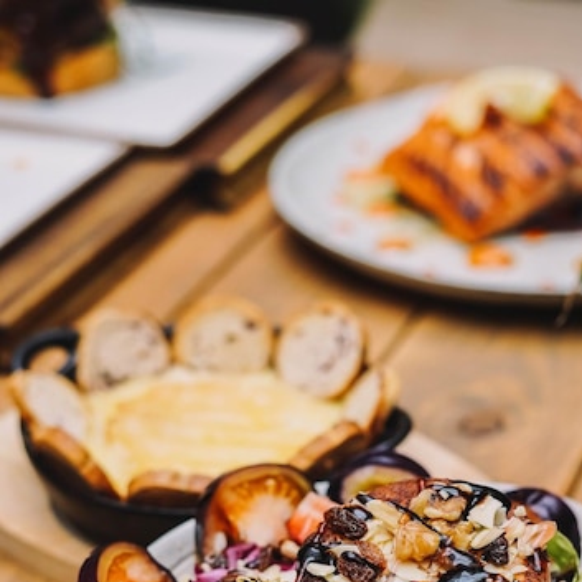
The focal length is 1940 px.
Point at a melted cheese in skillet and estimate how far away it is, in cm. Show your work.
Pixel: (200, 424)
Endpoints: (88, 431), (338, 411)
Span in the image = √((338 - 88)² + (431 - 411)²) = 251 px
Real span ≈ 11.1 cm
Distance = focal length · real span / span in the image = 1940 · 11.1 / 251 = 85.8 cm
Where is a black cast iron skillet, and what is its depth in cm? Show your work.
Pixel: (98, 505)
Endpoints: (25, 449), (394, 445)
Span in the image = √((394 - 25)² + (449 - 445)²) = 369 px
Real span ≈ 15.4 cm
Distance = focal length · real span / span in the image = 1940 · 15.4 / 369 = 81.0 cm
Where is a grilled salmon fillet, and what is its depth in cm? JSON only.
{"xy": [515, 165], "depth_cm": 108.6}
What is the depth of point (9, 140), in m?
1.14
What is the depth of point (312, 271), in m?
1.09
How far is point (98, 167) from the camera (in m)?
1.12
